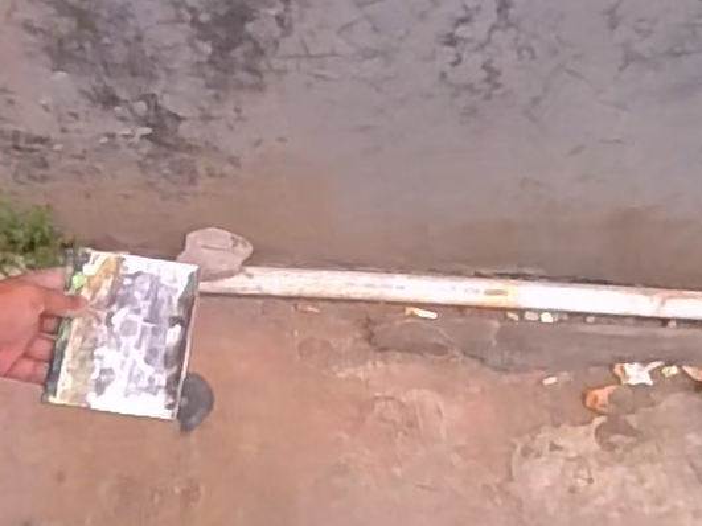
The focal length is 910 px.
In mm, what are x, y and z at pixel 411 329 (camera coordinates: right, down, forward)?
(91, 100, 1357)

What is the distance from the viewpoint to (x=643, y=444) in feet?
4.335

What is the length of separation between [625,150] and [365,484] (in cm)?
58.7

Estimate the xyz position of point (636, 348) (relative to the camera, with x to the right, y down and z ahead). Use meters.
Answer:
(0.429, 0.128, 1.360)

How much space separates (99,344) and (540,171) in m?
0.669

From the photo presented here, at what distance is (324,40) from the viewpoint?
93.7 cm

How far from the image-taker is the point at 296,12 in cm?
90.1

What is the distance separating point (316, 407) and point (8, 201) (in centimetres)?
52.1

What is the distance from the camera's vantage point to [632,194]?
45.53 inches

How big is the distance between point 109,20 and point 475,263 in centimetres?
65.8

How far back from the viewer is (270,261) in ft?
4.352

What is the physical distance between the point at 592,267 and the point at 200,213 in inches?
22.66

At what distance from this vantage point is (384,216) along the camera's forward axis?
4.021 feet

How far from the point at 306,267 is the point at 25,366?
2.443ft

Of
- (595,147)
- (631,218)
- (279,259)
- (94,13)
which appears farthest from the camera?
(279,259)

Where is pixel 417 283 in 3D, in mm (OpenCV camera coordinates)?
(99, 31, 1362)

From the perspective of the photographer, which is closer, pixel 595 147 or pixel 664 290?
pixel 595 147

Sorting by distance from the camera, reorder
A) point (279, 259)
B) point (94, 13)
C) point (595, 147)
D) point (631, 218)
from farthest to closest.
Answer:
point (279, 259) → point (631, 218) → point (595, 147) → point (94, 13)

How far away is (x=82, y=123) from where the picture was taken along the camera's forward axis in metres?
1.081

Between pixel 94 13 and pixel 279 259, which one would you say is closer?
pixel 94 13

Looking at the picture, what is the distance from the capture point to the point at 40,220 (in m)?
1.273

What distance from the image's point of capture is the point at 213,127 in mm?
1085

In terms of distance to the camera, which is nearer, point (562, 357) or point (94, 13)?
point (94, 13)
